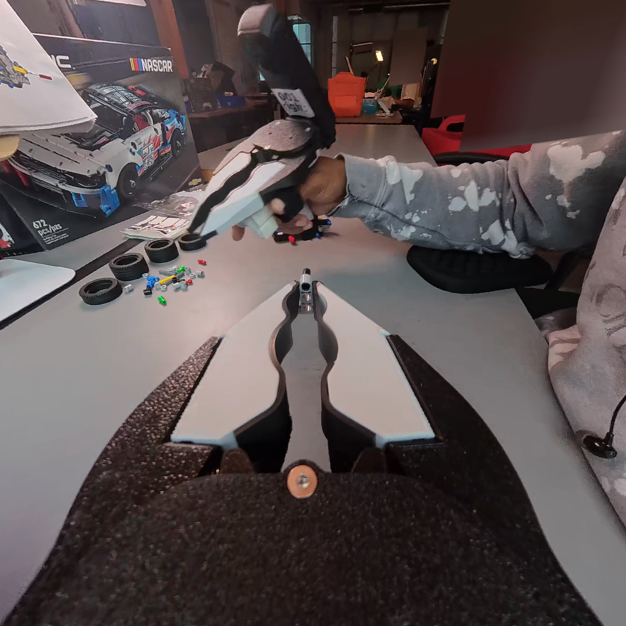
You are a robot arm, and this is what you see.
In this picture, how far from the camera is the black pin at (306, 271)?

Looks like 15.4 cm.

Which sits in front relative to the camera, the surface at (78, 26) or the grey table at (101, 355)?

It's the grey table at (101, 355).

Is the surface at (443, 362) nearer to the camera than the surface at (341, 214), or the other way round?

That would be the surface at (443, 362).

The surface at (360, 249): more than 30 cm from the lens or not?

Yep.

Compute the depth of the surface at (358, 348) in camera coordinates.

Approximately 9.1 cm.

Now determine: the surface at (511, 374) or the surface at (241, 287), which is farther from the camera?

Probably the surface at (241, 287).

what's the real distance the black pin at (306, 271) to the surface at (511, 374)

Straight line: 21.9 cm.

Not the pixel distance, the real one: how far is the surface at (358, 348) from the grey table at (101, 355)?

It's about 28.8 cm.

